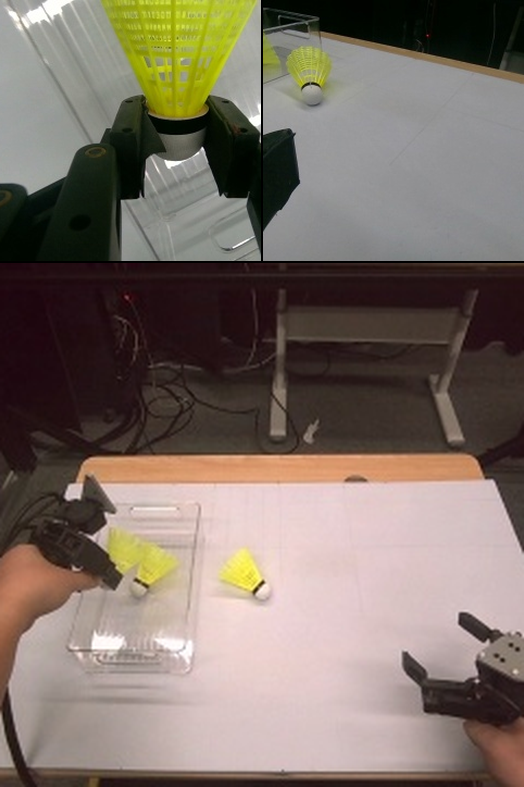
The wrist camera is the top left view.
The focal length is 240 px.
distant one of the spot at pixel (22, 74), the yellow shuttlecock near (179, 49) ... spot at pixel (22, 74)
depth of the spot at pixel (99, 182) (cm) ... 6.4
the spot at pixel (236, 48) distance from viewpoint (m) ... 0.184
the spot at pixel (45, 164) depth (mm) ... 202
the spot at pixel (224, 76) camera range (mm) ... 188
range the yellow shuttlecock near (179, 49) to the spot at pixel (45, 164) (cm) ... 16.4
